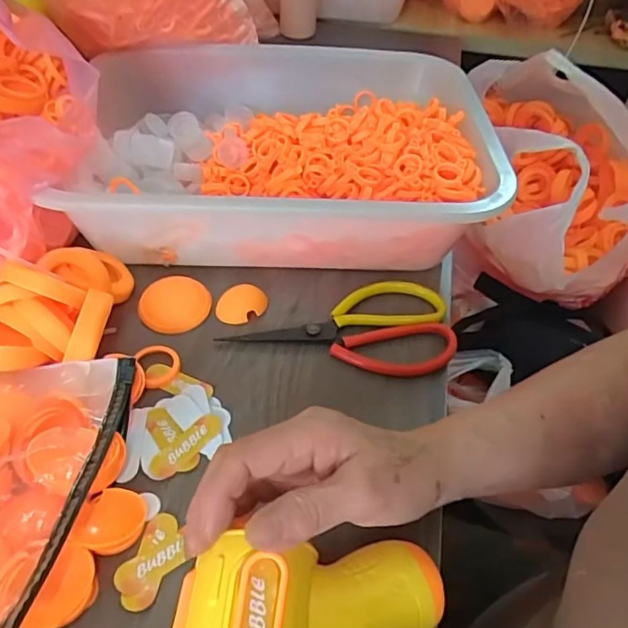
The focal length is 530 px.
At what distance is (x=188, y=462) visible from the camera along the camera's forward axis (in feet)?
1.09

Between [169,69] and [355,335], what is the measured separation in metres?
0.38

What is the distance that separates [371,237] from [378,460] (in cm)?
21.2

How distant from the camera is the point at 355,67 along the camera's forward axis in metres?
0.57

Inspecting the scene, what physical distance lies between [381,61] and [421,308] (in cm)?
29.7

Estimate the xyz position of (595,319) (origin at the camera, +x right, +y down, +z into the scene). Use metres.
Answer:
(0.379, 0.007, 0.719)

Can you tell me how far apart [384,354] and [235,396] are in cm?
11.4

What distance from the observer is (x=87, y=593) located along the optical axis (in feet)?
0.90

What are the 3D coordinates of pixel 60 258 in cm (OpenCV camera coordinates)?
(-18.6, -4.1, 39.2)

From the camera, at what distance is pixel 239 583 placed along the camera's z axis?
0.23 meters

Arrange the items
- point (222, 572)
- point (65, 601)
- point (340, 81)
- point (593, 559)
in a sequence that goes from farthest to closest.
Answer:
point (340, 81) → point (65, 601) → point (222, 572) → point (593, 559)

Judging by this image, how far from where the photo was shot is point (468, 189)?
16.56 inches

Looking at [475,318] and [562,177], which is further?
[562,177]

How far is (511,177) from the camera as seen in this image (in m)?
0.40

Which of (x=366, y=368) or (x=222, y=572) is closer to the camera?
(x=222, y=572)

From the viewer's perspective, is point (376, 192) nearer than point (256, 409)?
No

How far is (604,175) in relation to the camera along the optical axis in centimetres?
74.7

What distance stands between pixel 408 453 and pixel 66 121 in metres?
0.37

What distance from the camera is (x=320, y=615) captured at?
0.25 meters

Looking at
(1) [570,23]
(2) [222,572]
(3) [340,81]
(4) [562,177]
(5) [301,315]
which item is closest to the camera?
(2) [222,572]

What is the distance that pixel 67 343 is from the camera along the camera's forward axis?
33.9cm

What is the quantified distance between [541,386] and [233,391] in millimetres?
198

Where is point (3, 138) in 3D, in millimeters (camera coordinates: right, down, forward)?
(-215, -122, 370)
